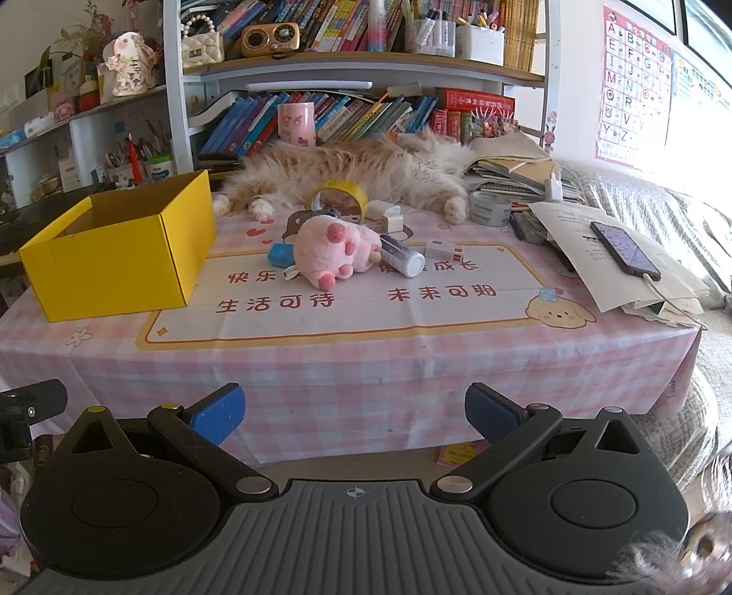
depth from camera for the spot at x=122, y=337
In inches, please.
12.8
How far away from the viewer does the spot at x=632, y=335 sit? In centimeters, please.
32.5
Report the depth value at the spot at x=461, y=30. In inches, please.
22.9
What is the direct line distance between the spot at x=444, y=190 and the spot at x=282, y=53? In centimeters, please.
49.3
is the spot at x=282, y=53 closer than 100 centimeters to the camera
Yes.
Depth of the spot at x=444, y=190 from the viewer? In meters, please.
0.617
